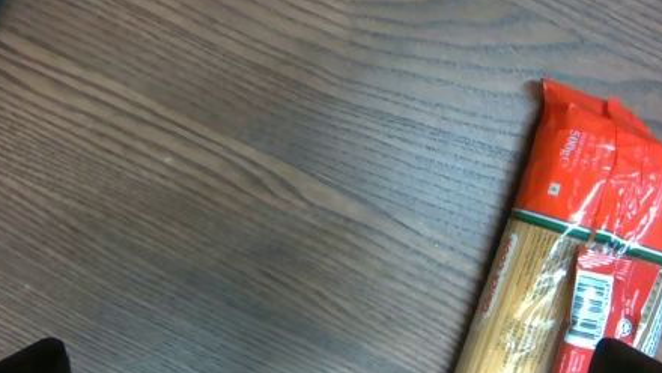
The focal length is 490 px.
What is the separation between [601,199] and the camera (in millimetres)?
218

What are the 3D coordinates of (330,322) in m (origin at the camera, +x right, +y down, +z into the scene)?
(-0.001, 0.071, 0.254)

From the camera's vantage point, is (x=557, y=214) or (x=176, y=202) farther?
(x=176, y=202)

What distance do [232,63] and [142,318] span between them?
5.54 inches

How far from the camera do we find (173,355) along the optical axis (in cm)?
25.4

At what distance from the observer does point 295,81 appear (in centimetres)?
25.0

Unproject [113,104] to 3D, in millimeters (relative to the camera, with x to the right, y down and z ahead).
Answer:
(-112, -42, 250)

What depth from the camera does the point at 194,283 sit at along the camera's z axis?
253mm

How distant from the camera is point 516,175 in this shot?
25.3 centimetres

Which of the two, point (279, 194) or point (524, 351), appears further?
point (279, 194)

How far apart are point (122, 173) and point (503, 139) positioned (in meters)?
0.197

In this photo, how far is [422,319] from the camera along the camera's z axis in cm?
25.5

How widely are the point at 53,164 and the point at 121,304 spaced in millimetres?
81

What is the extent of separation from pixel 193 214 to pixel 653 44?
0.252 m

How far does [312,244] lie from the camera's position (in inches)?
9.95

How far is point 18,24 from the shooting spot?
0.813 feet

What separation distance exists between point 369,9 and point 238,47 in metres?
0.069

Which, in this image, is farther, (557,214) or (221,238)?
(221,238)

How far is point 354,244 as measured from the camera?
25.3 cm

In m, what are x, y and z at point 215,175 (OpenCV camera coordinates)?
(-0.060, -0.006, 0.251)
